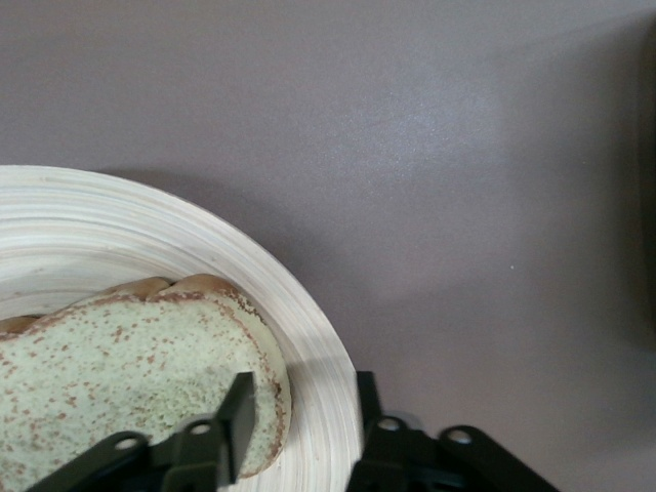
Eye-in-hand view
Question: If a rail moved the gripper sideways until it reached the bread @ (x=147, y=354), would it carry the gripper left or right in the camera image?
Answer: left

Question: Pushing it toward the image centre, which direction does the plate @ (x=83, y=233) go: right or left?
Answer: right

